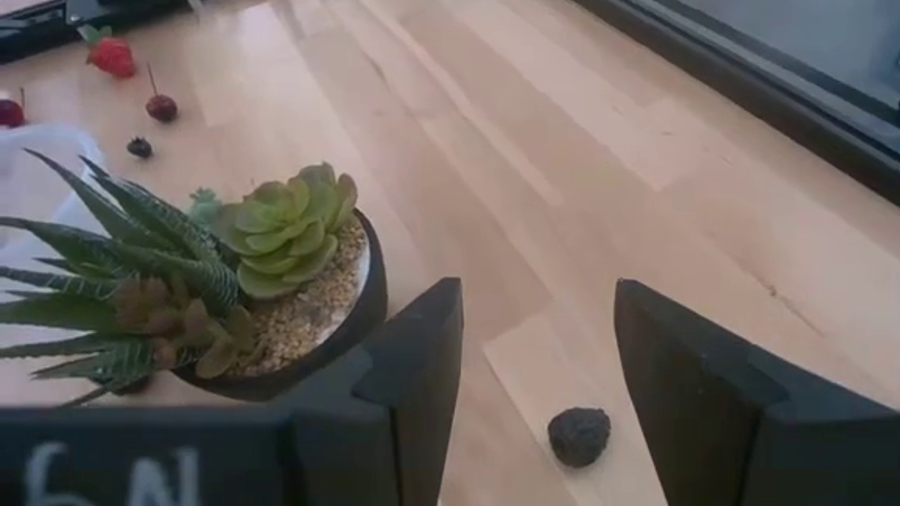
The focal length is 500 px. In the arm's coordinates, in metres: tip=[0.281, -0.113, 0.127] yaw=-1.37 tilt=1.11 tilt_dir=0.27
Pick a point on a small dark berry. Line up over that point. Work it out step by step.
Small dark berry: at (580, 435)
Where the gripper would land: (562, 492)
Offset right in the image ≈ 0.009 m
Offset up in the image ≈ 0.019 m
Image right, in the arm's axes = (cos(yaw), sin(yaw)) = (cos(-1.37), sin(-1.37)) = (0.199, -0.980)
Image up, in the arm's axes = (-sin(yaw), cos(yaw)) = (0.980, 0.199)
Move = offset right × image right + offset up × image up = 0.009 × (0.199, -0.980) + 0.019 × (0.980, 0.199) = (0.020, -0.005) m
Goal = tip + move = (0.281, -0.113) + (0.020, -0.005) = (0.301, -0.118) m
Distance to move = √(0.020² + (-0.005)²) = 0.021 m
Lined up before the move (within 0.02 m)? 0.021 ≥ 0.02, so no
